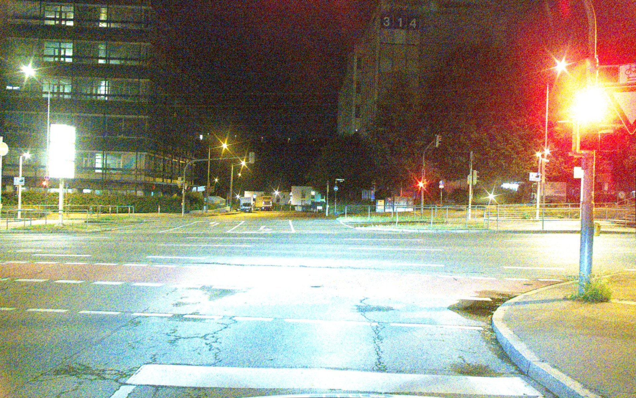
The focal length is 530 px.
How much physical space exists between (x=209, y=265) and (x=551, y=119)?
43911 mm

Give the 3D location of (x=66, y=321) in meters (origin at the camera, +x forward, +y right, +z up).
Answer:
(6.52, -3.13, -1.46)

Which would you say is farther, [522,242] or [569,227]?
[569,227]

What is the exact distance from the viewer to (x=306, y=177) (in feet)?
260

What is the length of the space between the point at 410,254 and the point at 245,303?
26.9ft

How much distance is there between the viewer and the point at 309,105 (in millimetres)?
31062

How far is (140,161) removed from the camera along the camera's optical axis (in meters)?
58.9

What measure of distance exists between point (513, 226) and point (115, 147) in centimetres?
4604

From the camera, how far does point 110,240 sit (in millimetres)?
19723

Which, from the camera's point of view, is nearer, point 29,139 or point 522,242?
point 522,242

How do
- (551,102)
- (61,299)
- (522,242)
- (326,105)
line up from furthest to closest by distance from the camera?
(551,102) → (326,105) → (522,242) → (61,299)

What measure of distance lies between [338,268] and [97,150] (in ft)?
176

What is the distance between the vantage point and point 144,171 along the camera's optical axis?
191 ft

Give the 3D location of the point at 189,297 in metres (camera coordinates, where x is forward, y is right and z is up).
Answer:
(8.34, -2.08, -1.50)

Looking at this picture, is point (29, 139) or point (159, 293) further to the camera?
point (29, 139)

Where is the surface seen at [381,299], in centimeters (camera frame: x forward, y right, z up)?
(853, 93, -158)

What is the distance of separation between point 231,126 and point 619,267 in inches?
891

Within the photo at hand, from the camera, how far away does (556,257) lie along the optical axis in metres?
15.3

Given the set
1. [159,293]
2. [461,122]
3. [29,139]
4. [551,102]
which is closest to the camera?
[159,293]

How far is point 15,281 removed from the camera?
30.8 feet

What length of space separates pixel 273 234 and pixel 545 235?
11063 millimetres

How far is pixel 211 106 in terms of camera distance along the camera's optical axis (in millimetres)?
31436

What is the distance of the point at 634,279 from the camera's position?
10.7 meters
